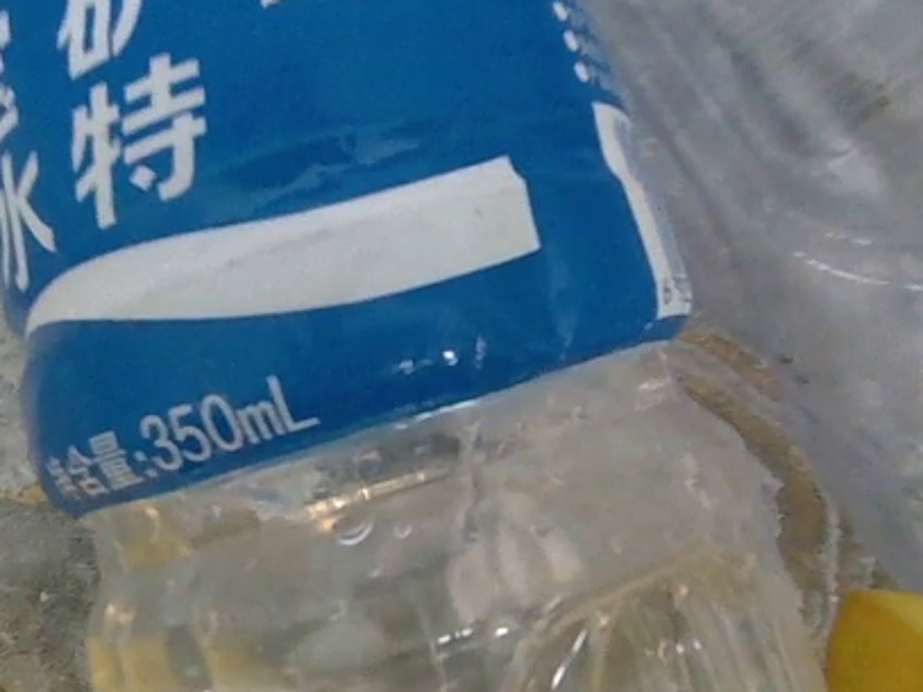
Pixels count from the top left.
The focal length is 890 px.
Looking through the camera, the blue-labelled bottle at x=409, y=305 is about 60 mm away.
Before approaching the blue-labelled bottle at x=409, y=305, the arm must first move 1 mm to the right and 46 mm up.
